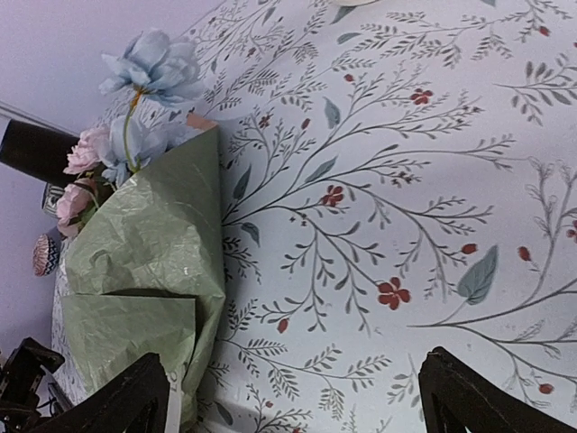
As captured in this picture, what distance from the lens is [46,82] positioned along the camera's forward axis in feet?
1.77

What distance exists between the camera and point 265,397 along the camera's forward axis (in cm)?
19.3

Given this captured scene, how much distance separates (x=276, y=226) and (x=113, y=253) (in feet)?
0.42

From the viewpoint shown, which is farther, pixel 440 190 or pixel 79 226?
pixel 79 226

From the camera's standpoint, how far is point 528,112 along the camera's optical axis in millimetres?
134

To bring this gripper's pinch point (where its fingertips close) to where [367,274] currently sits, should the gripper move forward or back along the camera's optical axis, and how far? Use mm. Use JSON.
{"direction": "forward", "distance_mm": 81}

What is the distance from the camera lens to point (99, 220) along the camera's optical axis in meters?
0.20

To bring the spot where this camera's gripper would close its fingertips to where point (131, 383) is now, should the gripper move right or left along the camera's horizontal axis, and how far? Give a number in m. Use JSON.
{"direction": "left", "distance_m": 0.048}

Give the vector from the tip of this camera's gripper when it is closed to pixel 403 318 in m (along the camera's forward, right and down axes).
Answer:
(0.062, 0.061, 0.005)

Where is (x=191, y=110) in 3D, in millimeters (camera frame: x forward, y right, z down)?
(355, -123, -130)

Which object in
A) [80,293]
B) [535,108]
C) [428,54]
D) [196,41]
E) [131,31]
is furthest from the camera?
[131,31]

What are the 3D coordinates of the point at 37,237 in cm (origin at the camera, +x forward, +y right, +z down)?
(66.0, -71.0, 6.5)

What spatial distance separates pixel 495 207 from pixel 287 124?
17.0 centimetres

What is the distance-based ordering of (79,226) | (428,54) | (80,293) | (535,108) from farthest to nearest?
(79,226)
(80,293)
(428,54)
(535,108)

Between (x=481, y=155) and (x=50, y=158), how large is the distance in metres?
0.55

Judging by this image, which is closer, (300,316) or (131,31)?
(300,316)

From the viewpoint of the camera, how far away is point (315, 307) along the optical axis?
19.0 cm

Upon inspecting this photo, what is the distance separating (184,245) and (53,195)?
1.869ft

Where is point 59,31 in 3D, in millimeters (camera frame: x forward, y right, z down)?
(410, -455, -362)

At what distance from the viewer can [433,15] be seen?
0.18 meters

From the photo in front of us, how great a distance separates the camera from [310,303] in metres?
0.19

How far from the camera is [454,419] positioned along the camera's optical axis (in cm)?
7.3

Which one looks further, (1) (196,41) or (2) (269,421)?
(1) (196,41)

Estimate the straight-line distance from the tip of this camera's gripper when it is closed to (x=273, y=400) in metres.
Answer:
0.12

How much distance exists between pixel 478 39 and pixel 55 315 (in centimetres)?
92.6

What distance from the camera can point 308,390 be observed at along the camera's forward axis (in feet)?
0.58
